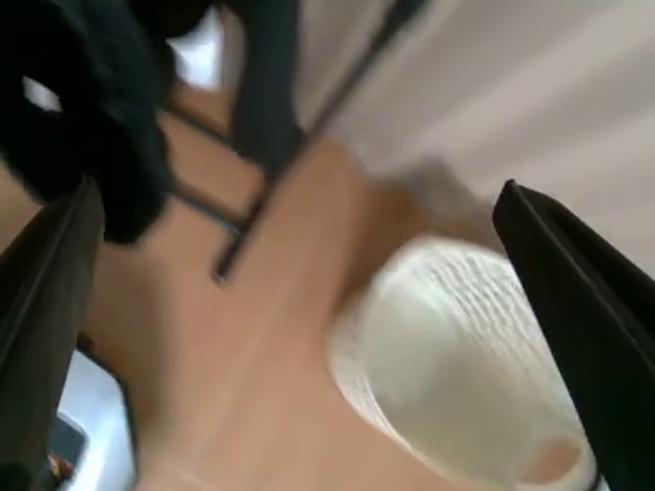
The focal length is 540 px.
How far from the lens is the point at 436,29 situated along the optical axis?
87.6cm

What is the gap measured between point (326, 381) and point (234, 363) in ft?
0.698

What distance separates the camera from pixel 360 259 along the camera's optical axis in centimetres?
131.1

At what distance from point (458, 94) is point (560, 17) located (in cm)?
23.5

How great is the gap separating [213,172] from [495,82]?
2.135ft

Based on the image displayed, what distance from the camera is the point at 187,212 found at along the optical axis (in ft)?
3.942

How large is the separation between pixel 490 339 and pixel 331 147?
56.3cm

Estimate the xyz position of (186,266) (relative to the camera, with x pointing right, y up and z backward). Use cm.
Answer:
(-31.4, -4.7, -118.5)

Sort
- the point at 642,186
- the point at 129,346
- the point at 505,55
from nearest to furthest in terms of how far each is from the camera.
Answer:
1. the point at 505,55
2. the point at 642,186
3. the point at 129,346

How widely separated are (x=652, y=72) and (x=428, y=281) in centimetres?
67.6

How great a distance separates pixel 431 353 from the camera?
131.6 centimetres

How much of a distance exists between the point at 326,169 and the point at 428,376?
537 mm

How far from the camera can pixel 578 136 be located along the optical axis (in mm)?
859

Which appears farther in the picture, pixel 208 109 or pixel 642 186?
pixel 208 109

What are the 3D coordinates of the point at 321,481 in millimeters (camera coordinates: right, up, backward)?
(-16, -515, -1211)

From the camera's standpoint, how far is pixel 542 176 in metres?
1.031

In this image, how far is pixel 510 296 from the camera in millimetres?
1124

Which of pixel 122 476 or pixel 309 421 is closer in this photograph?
pixel 122 476

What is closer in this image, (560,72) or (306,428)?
(560,72)

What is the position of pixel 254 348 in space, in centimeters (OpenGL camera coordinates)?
(-16.3, -22.7, -120.6)

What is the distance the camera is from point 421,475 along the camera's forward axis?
1.283 metres

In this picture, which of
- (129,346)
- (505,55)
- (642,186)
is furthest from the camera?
(129,346)

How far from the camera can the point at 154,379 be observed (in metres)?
1.130
